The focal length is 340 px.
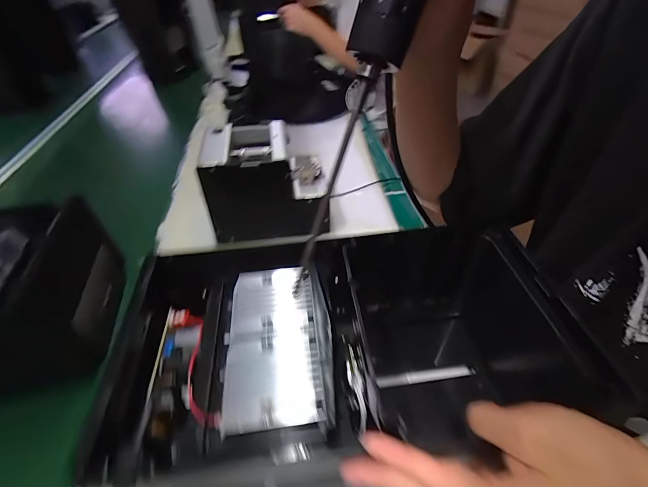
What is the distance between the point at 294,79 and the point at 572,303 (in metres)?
0.737

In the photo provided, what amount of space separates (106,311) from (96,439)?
29.4 centimetres

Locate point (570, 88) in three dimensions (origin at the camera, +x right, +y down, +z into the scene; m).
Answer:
(0.179, -0.112, 0.245)

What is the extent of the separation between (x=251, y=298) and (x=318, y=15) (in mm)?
1294

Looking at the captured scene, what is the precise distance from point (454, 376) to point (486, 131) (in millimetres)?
252

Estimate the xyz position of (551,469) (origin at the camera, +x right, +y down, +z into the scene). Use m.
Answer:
(0.117, 0.116, 0.174)

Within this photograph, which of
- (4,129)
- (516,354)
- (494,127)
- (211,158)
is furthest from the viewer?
(4,129)

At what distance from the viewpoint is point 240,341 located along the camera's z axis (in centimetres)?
27.2

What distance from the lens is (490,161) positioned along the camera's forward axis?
31.5cm

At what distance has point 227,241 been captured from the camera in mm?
531

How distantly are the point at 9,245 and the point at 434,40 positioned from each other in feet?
1.662

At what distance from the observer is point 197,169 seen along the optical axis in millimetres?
437

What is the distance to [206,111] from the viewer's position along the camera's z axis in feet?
2.905

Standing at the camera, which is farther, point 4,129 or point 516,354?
point 4,129

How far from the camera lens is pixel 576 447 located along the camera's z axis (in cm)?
17.8

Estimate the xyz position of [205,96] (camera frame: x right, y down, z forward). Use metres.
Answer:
(-0.337, -0.418, 0.963)

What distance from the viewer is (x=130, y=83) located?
1.267m

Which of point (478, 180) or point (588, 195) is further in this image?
point (478, 180)

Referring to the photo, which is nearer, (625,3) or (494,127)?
(625,3)

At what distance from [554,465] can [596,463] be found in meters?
0.022

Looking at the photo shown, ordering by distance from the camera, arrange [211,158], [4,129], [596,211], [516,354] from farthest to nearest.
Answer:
[4,129]
[211,158]
[516,354]
[596,211]

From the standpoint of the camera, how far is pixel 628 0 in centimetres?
21.0

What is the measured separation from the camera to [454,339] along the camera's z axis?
0.433 metres
